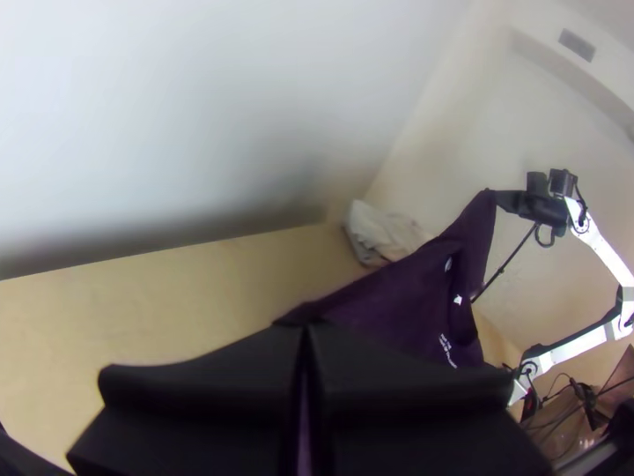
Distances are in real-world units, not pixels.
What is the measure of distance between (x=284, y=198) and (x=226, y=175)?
265 mm

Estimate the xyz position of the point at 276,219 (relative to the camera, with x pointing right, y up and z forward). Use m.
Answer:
(-0.138, 0.064, 1.017)

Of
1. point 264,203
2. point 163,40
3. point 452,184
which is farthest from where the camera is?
point 452,184

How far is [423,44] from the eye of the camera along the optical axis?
89.8cm

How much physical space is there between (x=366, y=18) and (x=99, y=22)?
664 mm

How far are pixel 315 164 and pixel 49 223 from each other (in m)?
0.78

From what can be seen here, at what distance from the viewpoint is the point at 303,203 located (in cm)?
106.8

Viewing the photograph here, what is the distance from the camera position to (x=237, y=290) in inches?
19.96

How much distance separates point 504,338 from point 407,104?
3.027ft

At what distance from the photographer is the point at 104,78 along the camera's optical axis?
38.3cm

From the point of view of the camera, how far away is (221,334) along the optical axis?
0.42 metres

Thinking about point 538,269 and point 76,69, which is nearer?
point 76,69

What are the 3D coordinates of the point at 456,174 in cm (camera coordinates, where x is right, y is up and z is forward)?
(95.6, 43.2, 189.4)

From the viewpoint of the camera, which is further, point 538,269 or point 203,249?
point 538,269

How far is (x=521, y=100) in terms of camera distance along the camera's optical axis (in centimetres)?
151.8

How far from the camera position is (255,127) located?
0.71m

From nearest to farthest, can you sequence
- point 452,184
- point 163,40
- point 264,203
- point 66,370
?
point 66,370
point 163,40
point 264,203
point 452,184

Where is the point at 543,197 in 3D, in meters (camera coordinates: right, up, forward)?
(0.462, 0.083, 0.488)

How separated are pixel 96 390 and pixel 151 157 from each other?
47.8cm

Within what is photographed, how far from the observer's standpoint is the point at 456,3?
83.5 centimetres

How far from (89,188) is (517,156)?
2.15 metres

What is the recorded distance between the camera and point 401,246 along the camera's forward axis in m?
0.81

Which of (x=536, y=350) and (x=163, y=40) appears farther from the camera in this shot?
(x=536, y=350)
